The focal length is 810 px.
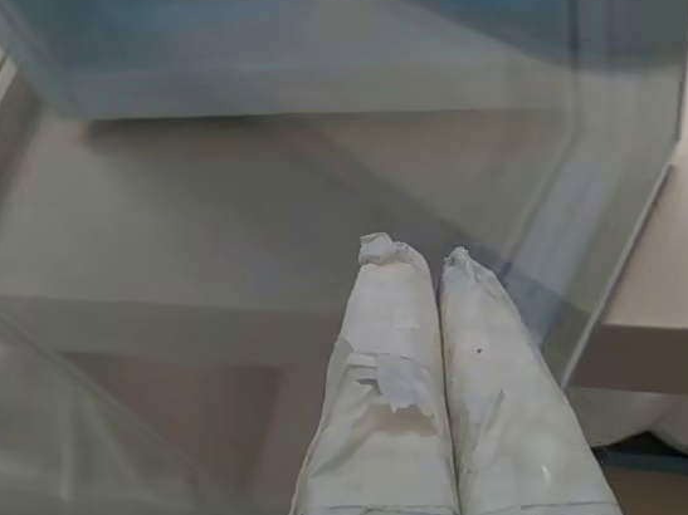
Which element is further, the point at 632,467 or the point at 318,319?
the point at 632,467

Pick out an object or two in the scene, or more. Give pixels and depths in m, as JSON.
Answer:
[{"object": "door", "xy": [361, 68], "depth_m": 0.459}]

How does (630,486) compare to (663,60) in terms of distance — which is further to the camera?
(630,486)

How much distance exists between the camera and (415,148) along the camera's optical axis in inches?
18.75

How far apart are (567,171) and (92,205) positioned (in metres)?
0.296

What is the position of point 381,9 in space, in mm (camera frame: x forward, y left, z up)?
(475, -22, 139)

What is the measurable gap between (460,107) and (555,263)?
110 mm

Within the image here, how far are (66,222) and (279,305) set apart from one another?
0.172 metres

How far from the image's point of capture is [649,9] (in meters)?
0.349

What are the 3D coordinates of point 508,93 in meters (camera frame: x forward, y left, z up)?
(0.443, -0.088, 0.087)

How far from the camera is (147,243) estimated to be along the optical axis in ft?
1.645

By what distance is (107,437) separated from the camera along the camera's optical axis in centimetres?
92.8

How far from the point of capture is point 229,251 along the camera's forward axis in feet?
1.570

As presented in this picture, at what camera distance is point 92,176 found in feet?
1.794

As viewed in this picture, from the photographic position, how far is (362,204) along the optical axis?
1.532 ft

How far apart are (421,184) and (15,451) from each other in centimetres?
79.7

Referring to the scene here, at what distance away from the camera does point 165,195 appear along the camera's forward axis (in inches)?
20.41

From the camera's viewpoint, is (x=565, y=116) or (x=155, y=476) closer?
(x=565, y=116)
